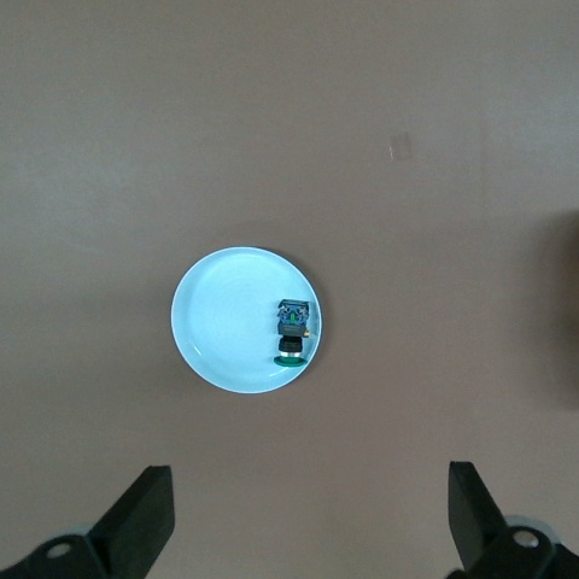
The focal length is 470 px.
Prompt: Along the gripper's pointing direction, how far is the fingertip plane from the light blue plate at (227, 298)?
A) 415 mm
B) 926 mm
C) 620 mm
Response: A) 415 mm

Prompt: Side offset from my fingertips to the light blue plate?
A) 133 mm left
B) 133 mm right
Response: A) 133 mm left

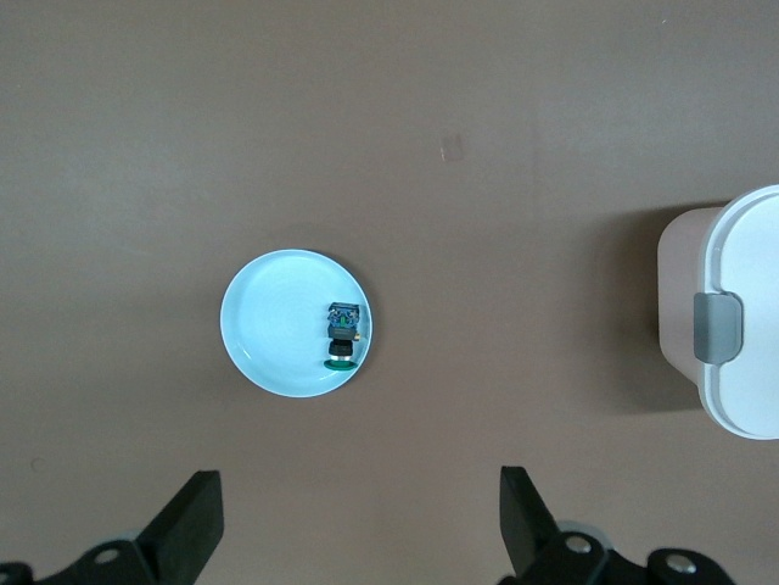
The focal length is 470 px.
Prompt: Along the gripper's pointing direction, how far is the fingertip plane from the light blue plate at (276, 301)?
A) 147 mm
B) 415 mm
C) 699 mm
D) 247 mm
Response: B) 415 mm

Prompt: Side offset from my fingertips to the light blue plate?
A) 133 mm left
B) 133 mm right
Response: A) 133 mm left

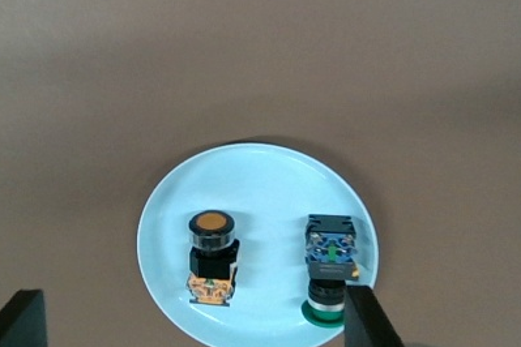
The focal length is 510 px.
Prompt: Along the gripper's pointing direction, how far is the fingertip plane from the light blue plate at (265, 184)?
A) 220 mm
B) 385 mm
Response: A) 220 mm

Prompt: Side offset from my fingertips to the light blue plate?
A) 37 mm left
B) 37 mm right
Response: B) 37 mm right

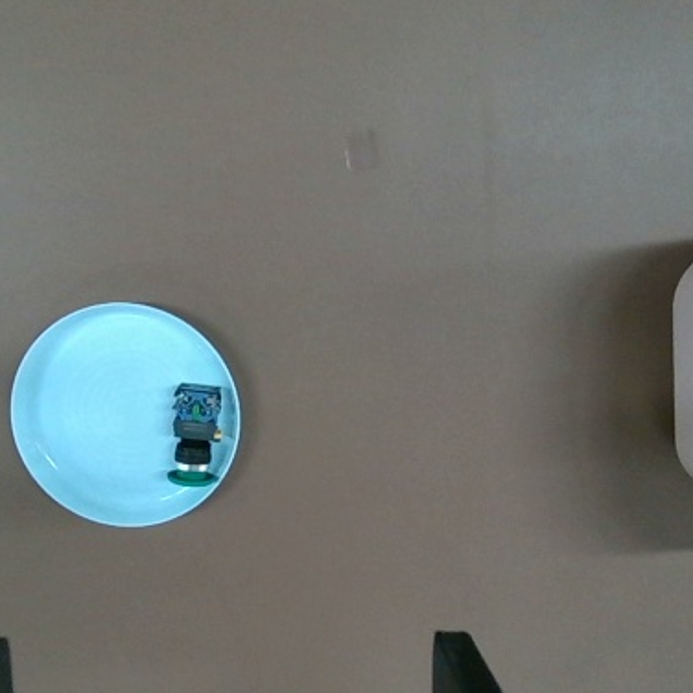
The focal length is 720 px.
Prompt: Along the gripper's pointing direction, how far is the fingertip plane from the light blue plate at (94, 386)?
A) 86 mm
B) 416 mm
C) 189 mm
D) 39 mm
Response: B) 416 mm

Prompt: Side offset from my fingertips to the light blue plate?
A) 133 mm left
B) 133 mm right
Response: A) 133 mm left

